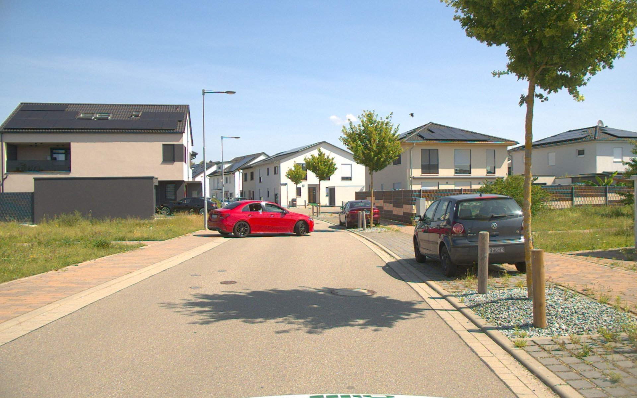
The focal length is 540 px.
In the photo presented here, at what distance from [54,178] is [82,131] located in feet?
15.1

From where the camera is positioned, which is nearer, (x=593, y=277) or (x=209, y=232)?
(x=593, y=277)

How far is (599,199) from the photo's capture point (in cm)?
3285

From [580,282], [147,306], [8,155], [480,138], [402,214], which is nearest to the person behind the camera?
[147,306]

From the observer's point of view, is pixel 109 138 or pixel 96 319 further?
pixel 109 138

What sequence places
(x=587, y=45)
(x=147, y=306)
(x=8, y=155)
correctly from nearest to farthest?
1. (x=587, y=45)
2. (x=147, y=306)
3. (x=8, y=155)

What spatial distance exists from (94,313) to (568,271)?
7.92 metres

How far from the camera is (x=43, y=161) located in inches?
1717

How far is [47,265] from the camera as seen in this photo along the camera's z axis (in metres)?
10.9

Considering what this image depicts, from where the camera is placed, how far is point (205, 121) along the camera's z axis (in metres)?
26.0

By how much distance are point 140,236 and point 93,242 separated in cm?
299

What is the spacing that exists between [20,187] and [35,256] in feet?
106

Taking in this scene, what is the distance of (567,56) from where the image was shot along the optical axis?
648 centimetres

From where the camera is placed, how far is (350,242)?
18.8 m

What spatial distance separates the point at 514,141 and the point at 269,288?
145 feet

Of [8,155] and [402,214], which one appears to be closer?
[402,214]

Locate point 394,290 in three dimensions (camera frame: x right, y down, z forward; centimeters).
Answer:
(116, 148, 878)

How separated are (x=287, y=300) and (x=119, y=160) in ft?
124

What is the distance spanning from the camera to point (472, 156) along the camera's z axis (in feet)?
157

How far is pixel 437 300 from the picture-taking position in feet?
25.8

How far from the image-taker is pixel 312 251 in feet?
50.5

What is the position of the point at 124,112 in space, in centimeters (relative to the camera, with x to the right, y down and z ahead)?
(-1699, -677, 4575)

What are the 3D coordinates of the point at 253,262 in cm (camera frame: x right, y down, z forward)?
(-165, 149, 1253)
